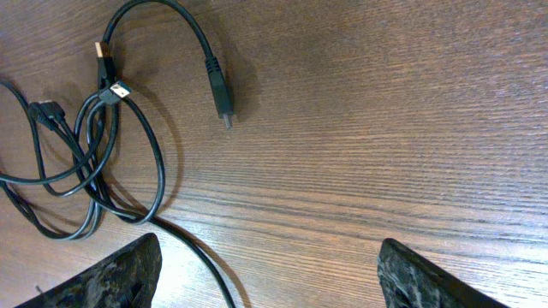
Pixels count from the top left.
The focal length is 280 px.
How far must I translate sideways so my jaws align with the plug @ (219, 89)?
Just about 1.5 inches to the left.
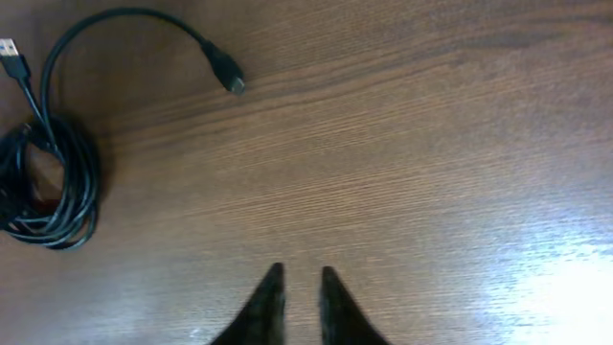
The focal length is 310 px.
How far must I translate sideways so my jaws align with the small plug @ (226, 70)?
Just about 2.5 inches to the left.
